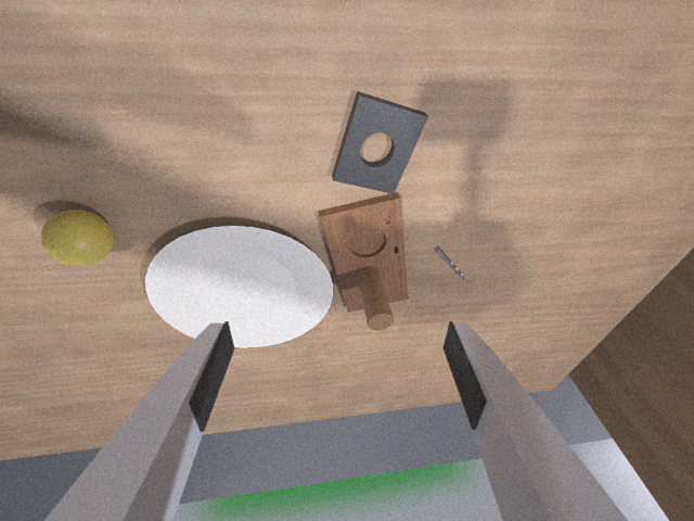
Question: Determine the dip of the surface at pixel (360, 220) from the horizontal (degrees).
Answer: 0

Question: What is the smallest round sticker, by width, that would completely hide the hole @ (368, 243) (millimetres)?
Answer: 38

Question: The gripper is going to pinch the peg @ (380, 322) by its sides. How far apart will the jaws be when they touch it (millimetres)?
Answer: 26

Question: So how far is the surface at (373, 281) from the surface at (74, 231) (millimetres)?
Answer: 255

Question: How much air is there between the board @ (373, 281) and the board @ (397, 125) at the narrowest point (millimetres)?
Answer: 5

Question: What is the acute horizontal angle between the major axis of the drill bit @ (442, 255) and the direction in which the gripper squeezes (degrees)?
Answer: 49

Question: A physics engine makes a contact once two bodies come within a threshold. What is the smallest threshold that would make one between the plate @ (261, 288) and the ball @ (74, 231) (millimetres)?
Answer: 32

